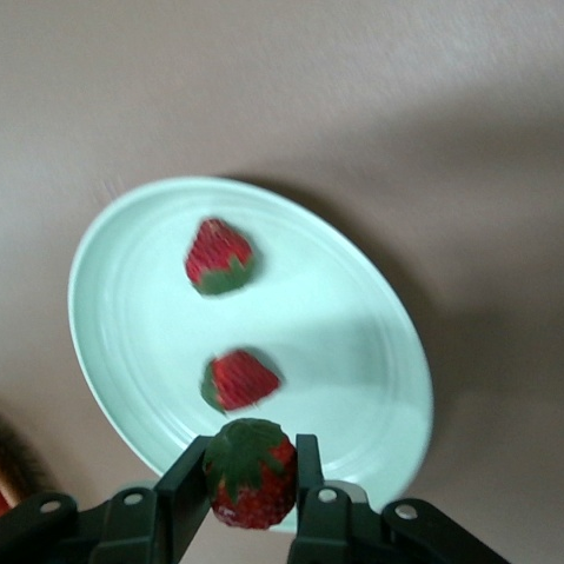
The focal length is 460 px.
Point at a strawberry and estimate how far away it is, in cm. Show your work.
Position in the image: (249, 458)
Edge pixels: (250, 419), (250, 528)
Size in pixels = 528 − 419 = 109 px
Actual size ≈ 3.1 cm
Distance = focal length × actual size ÷ size in pixels = 460 × 3.1 ÷ 109 = 13.1 cm
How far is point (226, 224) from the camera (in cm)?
21.2
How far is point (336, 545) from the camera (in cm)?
9.1
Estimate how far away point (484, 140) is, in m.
0.167
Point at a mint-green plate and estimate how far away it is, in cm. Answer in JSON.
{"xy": [319, 312], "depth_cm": 21.4}
